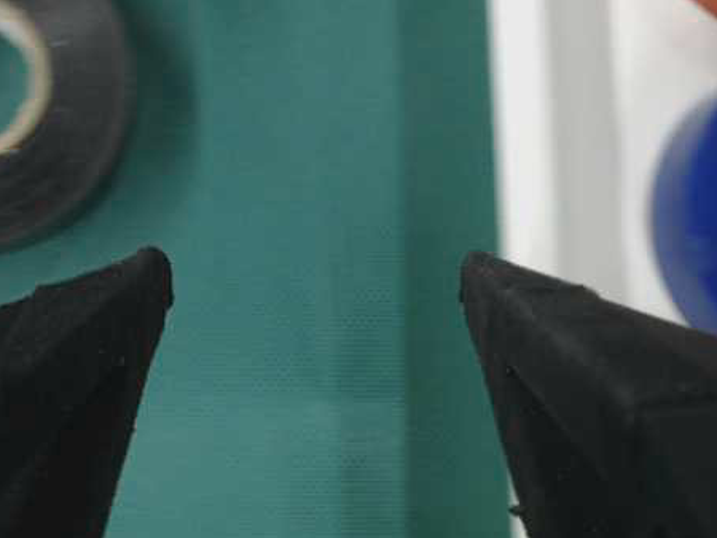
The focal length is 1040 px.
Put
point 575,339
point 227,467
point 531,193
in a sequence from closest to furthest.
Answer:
point 575,339 → point 531,193 → point 227,467

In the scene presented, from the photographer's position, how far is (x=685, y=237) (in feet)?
0.742

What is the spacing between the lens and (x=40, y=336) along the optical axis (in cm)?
10.8

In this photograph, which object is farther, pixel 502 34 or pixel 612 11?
pixel 612 11

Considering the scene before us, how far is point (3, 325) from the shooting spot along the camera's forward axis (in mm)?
112

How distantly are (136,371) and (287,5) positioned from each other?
12.2 centimetres

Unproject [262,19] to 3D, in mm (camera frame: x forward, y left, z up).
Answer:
(234, 22, 57)

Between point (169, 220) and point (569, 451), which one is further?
point (169, 220)

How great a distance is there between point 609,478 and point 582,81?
160mm

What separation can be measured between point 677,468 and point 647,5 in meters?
0.188

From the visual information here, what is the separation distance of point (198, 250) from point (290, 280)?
2.1 centimetres

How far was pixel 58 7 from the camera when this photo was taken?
0.208m

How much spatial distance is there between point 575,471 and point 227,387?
0.374 feet

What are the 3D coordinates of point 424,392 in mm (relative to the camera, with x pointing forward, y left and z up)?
(232, -15, -27)

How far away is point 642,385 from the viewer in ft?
0.312

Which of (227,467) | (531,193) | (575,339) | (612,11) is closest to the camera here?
(575,339)

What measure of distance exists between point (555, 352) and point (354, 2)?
0.145 metres

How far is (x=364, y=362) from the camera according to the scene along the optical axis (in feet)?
0.755

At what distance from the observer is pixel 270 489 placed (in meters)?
0.224

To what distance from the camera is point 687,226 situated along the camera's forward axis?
22.5 centimetres

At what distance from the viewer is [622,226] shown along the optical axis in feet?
0.792

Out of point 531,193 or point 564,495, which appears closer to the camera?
point 564,495

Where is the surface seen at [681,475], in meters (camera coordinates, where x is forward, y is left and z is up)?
(0.082, -0.025, -0.016)
